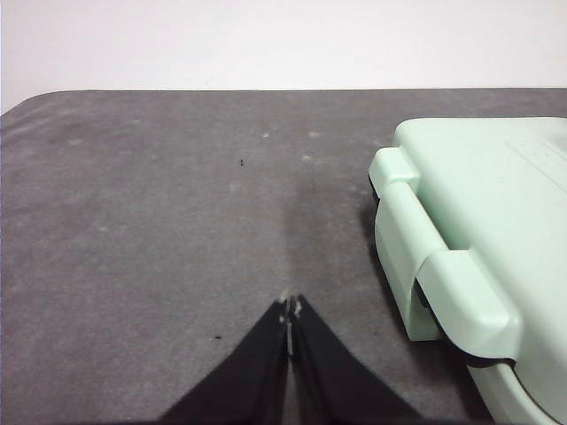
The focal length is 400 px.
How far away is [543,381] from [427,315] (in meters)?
0.07

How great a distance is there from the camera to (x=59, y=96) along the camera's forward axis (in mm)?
648

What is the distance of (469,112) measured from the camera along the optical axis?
0.60m

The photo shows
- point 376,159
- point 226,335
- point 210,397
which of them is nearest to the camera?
point 210,397

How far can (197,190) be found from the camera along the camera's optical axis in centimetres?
40.2

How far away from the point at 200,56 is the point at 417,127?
44.7 cm

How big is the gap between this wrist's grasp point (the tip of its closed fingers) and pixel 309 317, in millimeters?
20

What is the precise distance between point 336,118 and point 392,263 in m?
0.36

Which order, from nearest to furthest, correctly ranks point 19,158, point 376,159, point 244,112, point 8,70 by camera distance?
point 376,159
point 19,158
point 244,112
point 8,70

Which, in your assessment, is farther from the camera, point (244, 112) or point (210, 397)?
point (244, 112)

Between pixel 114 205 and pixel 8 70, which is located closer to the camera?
pixel 114 205

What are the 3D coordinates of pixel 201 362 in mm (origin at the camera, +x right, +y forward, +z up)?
(-52, 237, -88)

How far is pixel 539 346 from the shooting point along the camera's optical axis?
161mm

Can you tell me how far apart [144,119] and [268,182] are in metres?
0.25

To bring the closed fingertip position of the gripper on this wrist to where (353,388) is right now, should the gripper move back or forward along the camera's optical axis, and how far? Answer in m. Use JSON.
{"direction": "back", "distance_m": 0.050}

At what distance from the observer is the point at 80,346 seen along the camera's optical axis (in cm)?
24.5

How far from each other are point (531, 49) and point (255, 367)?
0.78m

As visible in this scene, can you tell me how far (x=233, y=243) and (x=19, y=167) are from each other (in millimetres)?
277

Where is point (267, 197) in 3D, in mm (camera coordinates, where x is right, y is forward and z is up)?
(-22, 393, 15)

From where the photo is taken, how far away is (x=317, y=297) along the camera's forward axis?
0.28m

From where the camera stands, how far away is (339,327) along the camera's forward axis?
26.0 centimetres

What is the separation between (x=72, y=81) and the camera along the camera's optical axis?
2.153 ft

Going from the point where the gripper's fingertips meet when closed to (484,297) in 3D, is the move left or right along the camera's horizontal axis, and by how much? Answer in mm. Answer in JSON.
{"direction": "right", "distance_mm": 85}

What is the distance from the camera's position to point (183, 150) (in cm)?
48.0

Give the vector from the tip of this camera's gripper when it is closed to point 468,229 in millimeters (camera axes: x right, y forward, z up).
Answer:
(94, 92, 21)

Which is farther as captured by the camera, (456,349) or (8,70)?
(8,70)

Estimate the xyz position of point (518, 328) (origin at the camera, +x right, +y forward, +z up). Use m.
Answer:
(0.096, 0.169, -0.049)
